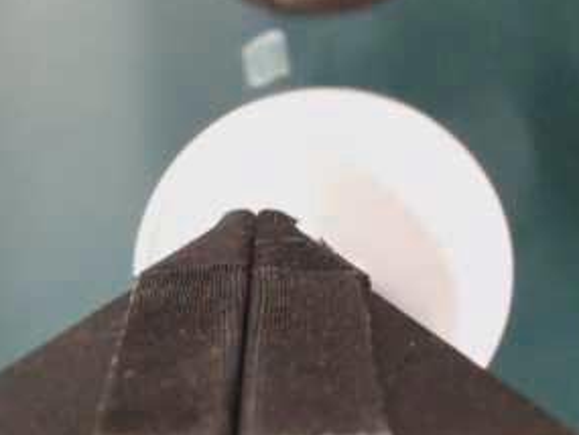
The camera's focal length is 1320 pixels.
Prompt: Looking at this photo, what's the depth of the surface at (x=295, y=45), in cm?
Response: Roughly 36.8 cm from the viewpoint.

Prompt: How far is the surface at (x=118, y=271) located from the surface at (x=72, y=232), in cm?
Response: 1.7 cm

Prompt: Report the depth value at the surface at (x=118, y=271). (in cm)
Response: The surface at (x=118, y=271) sits about 35.6 cm away.

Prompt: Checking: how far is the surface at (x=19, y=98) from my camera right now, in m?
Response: Its depth is about 0.371 m.

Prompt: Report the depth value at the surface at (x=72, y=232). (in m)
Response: About 0.360 m from the camera.

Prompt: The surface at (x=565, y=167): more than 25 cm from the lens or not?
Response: yes

